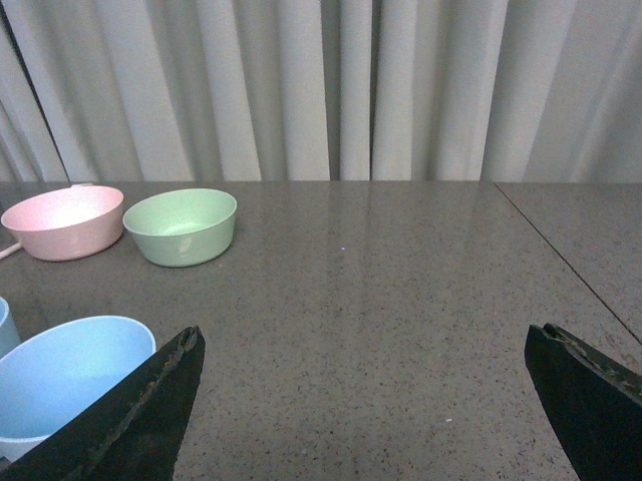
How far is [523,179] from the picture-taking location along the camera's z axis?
640 millimetres

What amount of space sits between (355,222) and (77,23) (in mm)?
458

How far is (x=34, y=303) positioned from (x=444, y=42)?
56.8 centimetres

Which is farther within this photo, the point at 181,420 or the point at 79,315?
the point at 79,315

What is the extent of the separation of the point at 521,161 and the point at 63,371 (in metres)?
0.632

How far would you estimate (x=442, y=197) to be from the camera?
0.561m

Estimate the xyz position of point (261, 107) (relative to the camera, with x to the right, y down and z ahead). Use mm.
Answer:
(-89, -203, 589)

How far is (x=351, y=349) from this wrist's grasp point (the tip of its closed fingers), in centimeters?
21.6

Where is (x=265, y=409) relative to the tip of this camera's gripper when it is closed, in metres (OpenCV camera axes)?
(-0.045, 0.086, 0.162)

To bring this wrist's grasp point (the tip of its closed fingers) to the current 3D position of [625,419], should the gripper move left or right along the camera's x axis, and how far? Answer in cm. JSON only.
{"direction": "right", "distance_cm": 4.7}

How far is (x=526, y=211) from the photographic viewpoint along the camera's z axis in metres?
0.521

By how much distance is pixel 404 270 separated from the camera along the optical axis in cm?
40.4

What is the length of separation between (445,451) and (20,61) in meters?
0.682

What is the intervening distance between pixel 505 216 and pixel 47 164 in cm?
67.4

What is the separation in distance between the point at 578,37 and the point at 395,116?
256 mm

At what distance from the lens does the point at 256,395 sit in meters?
0.272

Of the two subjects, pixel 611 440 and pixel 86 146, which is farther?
pixel 86 146

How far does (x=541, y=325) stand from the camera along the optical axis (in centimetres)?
33.1

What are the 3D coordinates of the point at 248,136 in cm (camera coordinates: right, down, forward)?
(-11.0, -16.2, 59.7)

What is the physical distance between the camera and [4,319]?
0.223 m

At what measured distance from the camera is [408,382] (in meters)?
0.280

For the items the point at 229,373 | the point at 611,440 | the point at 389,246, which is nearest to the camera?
the point at 611,440

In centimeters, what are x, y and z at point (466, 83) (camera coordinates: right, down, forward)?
(19.8, -22.0, 54.0)

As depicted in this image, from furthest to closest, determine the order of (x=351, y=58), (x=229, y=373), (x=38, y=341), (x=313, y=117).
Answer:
(x=313, y=117)
(x=351, y=58)
(x=229, y=373)
(x=38, y=341)

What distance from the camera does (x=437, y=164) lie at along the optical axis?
2.034ft

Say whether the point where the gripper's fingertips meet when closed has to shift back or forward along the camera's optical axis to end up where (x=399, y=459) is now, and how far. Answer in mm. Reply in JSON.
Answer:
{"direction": "forward", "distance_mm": 131}

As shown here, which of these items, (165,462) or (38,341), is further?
(38,341)
